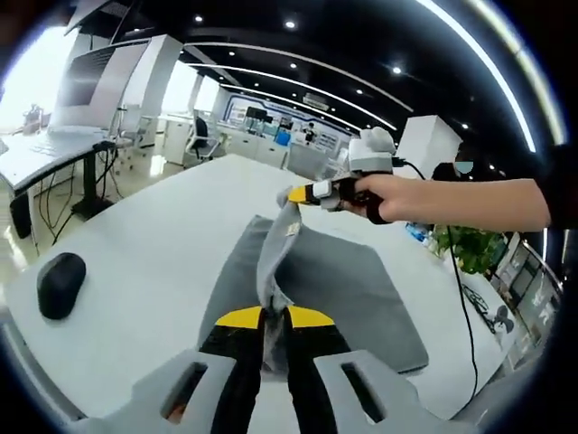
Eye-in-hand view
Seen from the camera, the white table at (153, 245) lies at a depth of 242 millimetres.
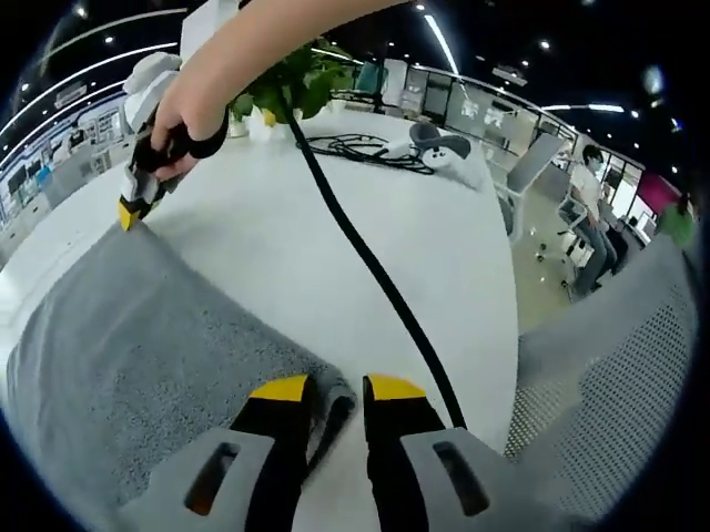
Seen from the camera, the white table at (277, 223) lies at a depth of 236 millimetres.
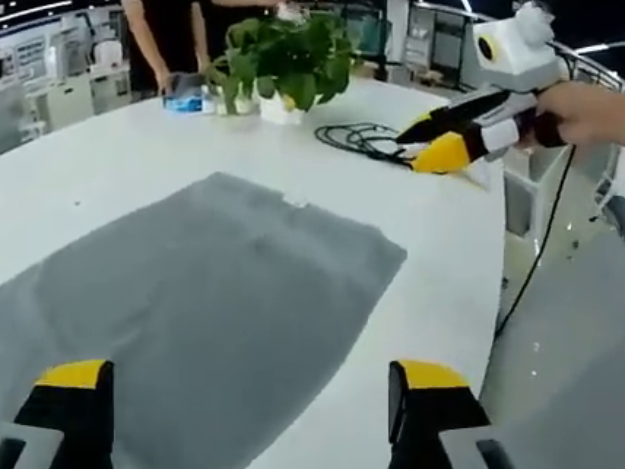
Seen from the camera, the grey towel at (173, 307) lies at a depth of 271 millimetres.
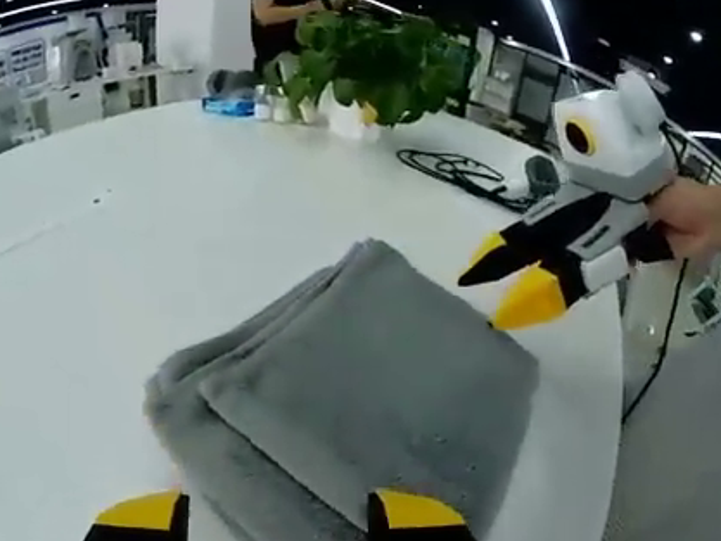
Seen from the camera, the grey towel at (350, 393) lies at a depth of 167 millimetres.
